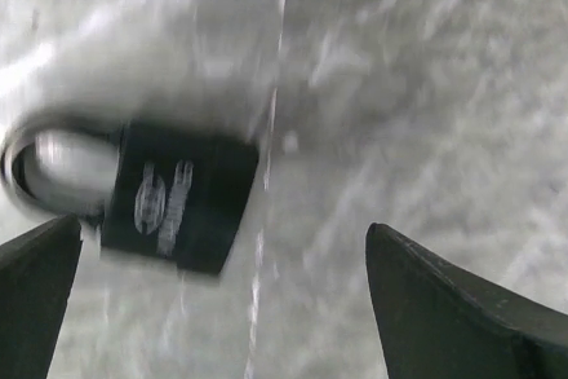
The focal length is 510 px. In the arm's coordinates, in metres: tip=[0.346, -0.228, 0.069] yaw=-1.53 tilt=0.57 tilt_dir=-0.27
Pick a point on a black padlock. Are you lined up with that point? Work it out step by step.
Black padlock: at (182, 186)
Going straight down, the gripper lands at: (208, 187)
Offset right in the picture ≈ -0.009 m
Offset up in the picture ≈ 0.001 m
Picture right, in the arm's axes = (cos(yaw), sin(yaw)) = (cos(-1.53), sin(-1.53)) = (0.041, -0.999)
Picture up, in the arm's axes = (-sin(yaw), cos(yaw)) = (0.999, 0.041)
Move = offset right * picture right + offset up * picture up = -0.009 * (0.041, -0.999) + 0.001 * (0.999, 0.041) = (0.001, 0.009) m
New position = tip + move = (0.346, -0.228) + (0.001, 0.009) = (0.347, -0.219) m
Length of the move = sqrt(0.001^2 + 0.009^2) = 0.009 m
Lined up (within 0.02 m)? 0.009 < 0.02, so yes
